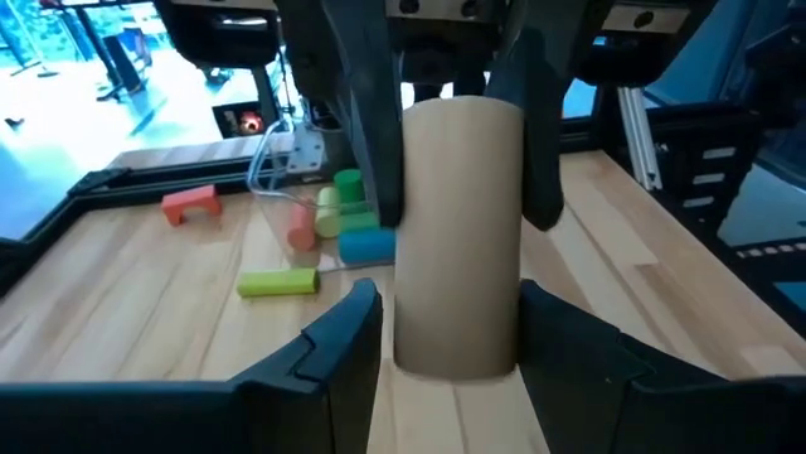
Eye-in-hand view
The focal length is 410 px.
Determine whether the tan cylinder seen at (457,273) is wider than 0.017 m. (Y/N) Y
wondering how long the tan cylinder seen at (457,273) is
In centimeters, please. 5.9 cm
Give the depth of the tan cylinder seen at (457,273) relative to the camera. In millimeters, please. 86 mm
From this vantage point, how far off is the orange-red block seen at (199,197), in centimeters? 50.7 cm
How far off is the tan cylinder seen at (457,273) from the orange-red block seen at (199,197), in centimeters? 50.3 cm
